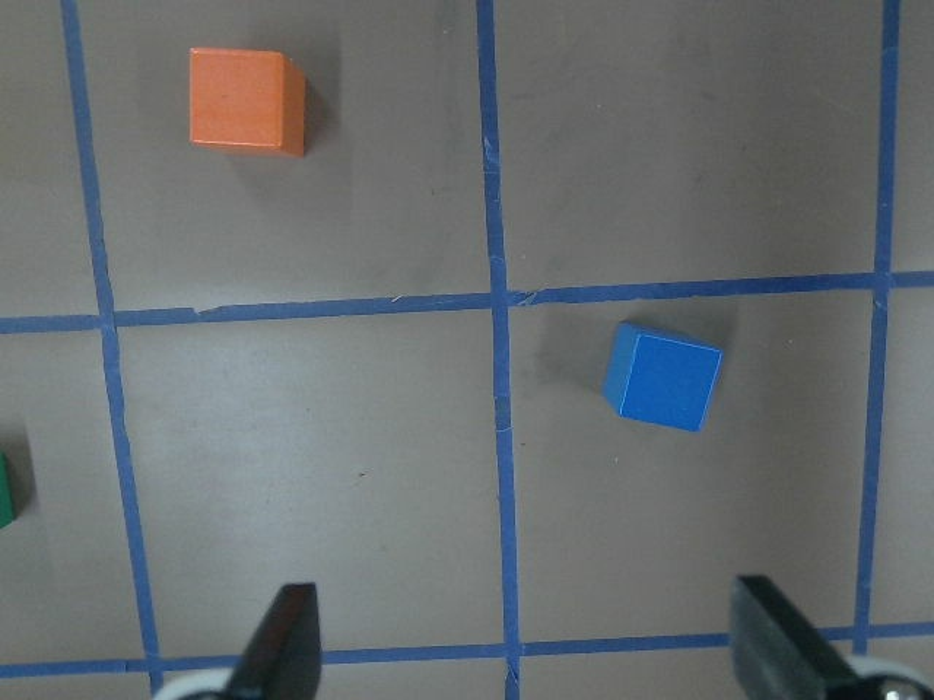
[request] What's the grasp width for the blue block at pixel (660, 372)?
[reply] 6.2 cm.
